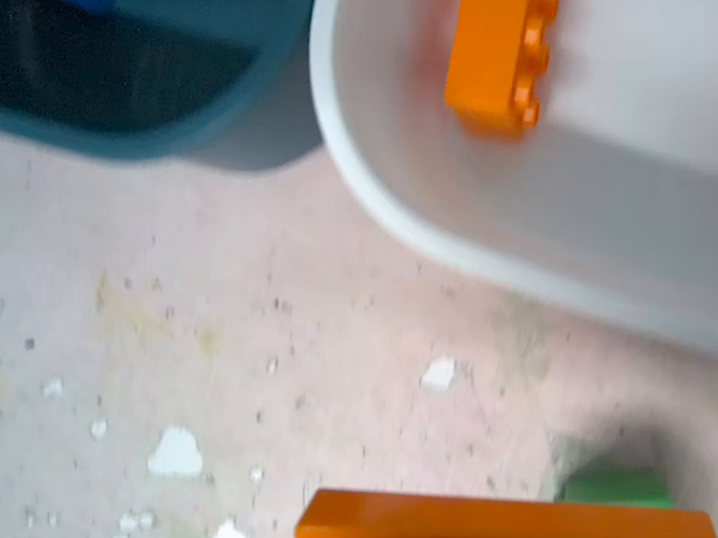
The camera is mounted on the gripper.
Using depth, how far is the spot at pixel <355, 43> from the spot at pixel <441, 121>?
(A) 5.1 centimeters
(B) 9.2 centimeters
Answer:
A
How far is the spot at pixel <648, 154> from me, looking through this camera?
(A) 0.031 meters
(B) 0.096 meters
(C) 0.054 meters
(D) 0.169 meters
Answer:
D
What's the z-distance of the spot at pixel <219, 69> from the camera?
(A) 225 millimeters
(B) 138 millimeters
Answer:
A
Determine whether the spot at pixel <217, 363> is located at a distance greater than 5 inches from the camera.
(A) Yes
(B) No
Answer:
A
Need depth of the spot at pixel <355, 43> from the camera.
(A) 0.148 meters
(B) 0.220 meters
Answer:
A
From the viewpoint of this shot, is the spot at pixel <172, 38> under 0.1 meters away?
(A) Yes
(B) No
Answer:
B
